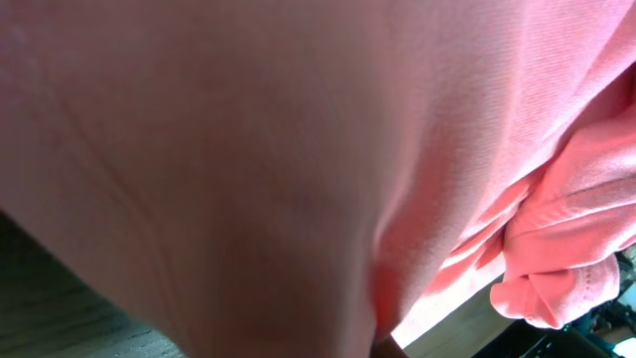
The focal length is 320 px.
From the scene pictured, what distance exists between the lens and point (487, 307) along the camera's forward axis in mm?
257
